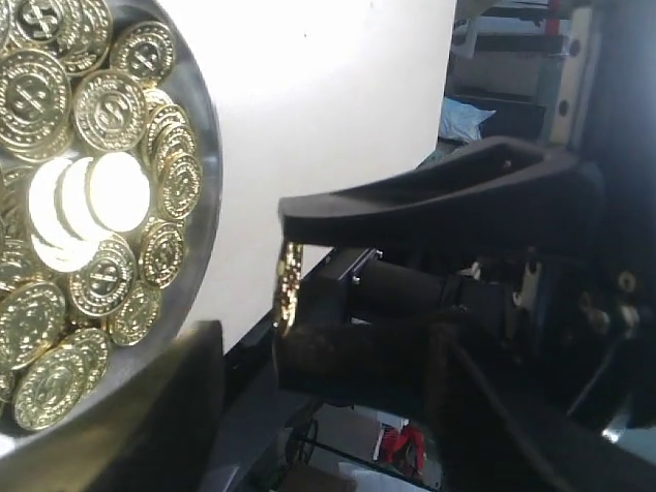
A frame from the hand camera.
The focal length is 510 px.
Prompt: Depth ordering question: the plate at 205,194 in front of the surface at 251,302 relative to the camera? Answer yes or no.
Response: Yes

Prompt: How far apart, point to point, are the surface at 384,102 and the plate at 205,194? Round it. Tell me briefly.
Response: Roughly 33 centimetres in a straight line.

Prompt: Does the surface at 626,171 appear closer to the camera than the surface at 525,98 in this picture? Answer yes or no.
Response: Yes

